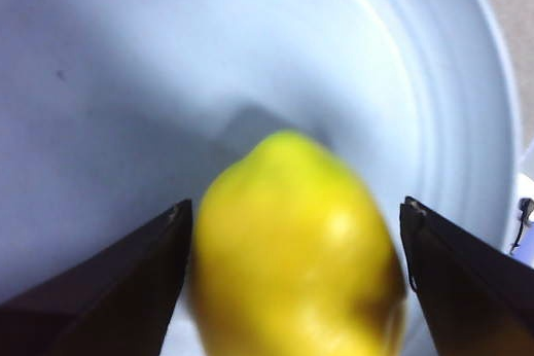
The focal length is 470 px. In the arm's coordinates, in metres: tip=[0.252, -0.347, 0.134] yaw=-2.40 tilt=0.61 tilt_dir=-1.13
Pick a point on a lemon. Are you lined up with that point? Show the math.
Lemon: pixel (295, 259)
Where the gripper would land if lowered straight down: (297, 214)
Error right in the picture ≈ -0.005 m
Error up in the picture ≈ -0.012 m
Picture right, in the arm's axes = (cos(yaw), sin(yaw)) = (cos(-2.40), sin(-2.40)) = (-0.737, -0.675)
Picture up, in the arm's axes = (-sin(yaw), cos(yaw)) = (0.675, -0.737)
Move = error right · picture right + error up · picture up = -0.005 · (-0.737, -0.675) + (-0.012) · (0.675, -0.737) = (-0.004, 0.012) m
Goal = tip + move = (0.252, -0.347) + (-0.004, 0.012) = (0.248, -0.335) m
Length of the move = √((-0.004)² + 0.012²) = 0.013 m
Lined up (within 0.02 m)? 0.013 < 0.02, so yes
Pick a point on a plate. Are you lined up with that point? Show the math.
Plate: pixel (146, 47)
Where the gripper would land if lowered straight down: (297, 214)
Error right in the picture ≈ -0.049 m
Error up in the picture ≈ 0.062 m
Picture right, in the arm's axes = (cos(yaw), sin(yaw)) = (cos(-2.40), sin(-2.40)) = (-0.737, -0.675)
Picture up, in the arm's axes = (-sin(yaw), cos(yaw)) = (0.675, -0.737)
Move = error right · picture right + error up · picture up = -0.049 · (-0.737, -0.675) + 0.062 · (0.675, -0.737) = (0.078, -0.013) m
Goal = tip + move = (0.252, -0.347) + (0.078, -0.013) = (0.330, -0.360) m
Length of the move = √(0.078² + (-0.013)²) = 0.079 m
Lined up (within 0.02 m)? 0.079 ≥ 0.02, so no
